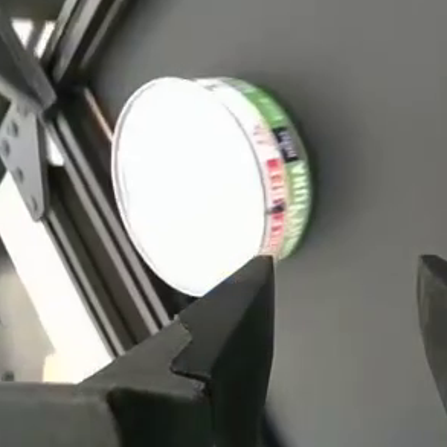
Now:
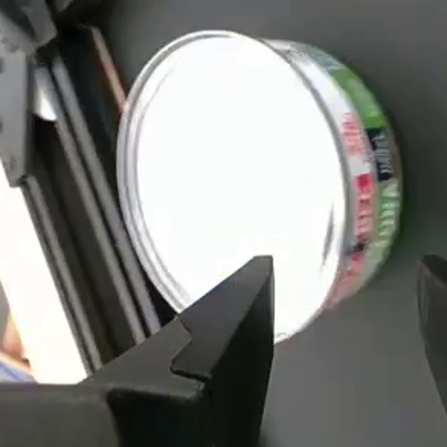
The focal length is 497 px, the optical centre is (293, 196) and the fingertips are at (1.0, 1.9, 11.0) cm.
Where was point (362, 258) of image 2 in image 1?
[283, 217]
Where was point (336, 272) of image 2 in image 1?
[261, 227]
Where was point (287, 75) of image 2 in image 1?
[215, 99]
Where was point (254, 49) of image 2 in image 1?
[189, 88]
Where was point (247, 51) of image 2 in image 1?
[187, 88]
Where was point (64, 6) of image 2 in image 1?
[60, 75]
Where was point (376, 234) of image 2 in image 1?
[291, 200]
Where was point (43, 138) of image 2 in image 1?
[56, 182]
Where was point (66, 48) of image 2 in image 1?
[66, 108]
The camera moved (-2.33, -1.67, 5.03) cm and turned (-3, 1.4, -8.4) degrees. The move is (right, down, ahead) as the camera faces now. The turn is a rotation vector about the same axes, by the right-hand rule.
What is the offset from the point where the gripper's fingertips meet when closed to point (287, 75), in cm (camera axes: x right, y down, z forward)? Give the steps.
Match in image 1: (215, 99)
Lens distortion: small
With the camera's turn undone = (215, 99) rotated by (3, -1.4, 8.4) degrees = (219, 60)
Parallax in x = 219 - 287 = -68 px
Pixels from centre = 219 - 293 = -74 px
Depth = (focal length * move right - pixels from centre * move ahead) / parallax = (497 * (-2.33) - (-74) * 5.03) / (-68) = (-1158.01 - (-372.22)) / (-68) = -785.79 / (-68) = 11.6 cm
Right of the camera = (x - centre x) * depth / focal length = (287 - 293) * 11.6 / 497 = -0.1 cm
Down from the camera = (y - centre y) * depth / focal length = (75 - 196) * 11.6 / 497 = -2.8 cm
From the fingertips = (right, down, depth) - fingertips = (-0.1, -2.8, 11.6) - (1.0, 1.9, 11.0) = (-1.1, -4.7, 0.6) cm
Between the fingers? no
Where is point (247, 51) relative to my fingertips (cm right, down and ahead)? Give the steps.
Match in image 1: (187, 88)
Lens distortion: small
With the camera's turn undone = (187, 88) rotated by (3, -1.4, 8.4) degrees = (192, 44)
Parallax in x = 192 - 247 = -55 px
Pixels from centre = 192 - 293 = -101 px
Depth = (focal length * move right - pixels from centre * move ahead) / parallax = (497 * (-2.33) - (-101) * 5.03) / (-55) = (-1158.01 - (-508.03)) / (-55) = -649.98 / (-55) = 11.8 cm
Right of the camera = (x - centre x) * depth / focal length = (247 - 293) * 11.8 / 497 = -1.1 cm
Down from the camera = (y - centre y) * depth / focal length = (51 - 196) * 11.8 / 497 = -3.4 cm
From the fingertips = (right, down, depth) - fingertips = (-1.1, -3.4, 11.8) - (1.0, 1.9, 11.0) = (-2.1, -5.3, 0.8) cm
Between the fingers? no
